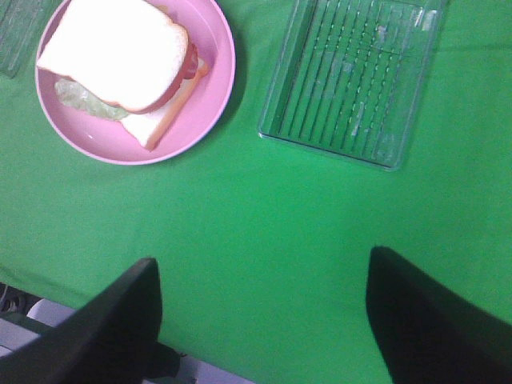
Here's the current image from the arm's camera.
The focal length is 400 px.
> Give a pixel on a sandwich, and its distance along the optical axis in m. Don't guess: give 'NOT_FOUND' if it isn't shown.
(112, 55), 0.399 m
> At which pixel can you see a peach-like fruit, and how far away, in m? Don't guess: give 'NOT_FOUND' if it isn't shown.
NOT_FOUND
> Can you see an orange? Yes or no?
No
